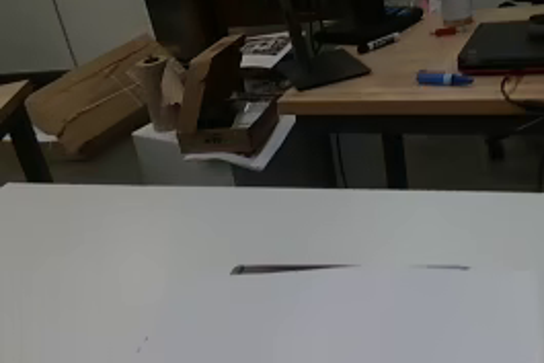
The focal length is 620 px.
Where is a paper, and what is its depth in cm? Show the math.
Pixel: (345, 318)
Opposite edges: (161, 318), (538, 318)
Span in pixels = 538 - 161 = 377 px
Physical span ≈ 20.3 cm
Distance = focal length * physical span / span in pixels = 620 * 20.3 / 377 = 33.4 cm
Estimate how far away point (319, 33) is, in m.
1.575
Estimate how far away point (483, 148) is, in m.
2.440
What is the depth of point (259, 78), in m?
1.855
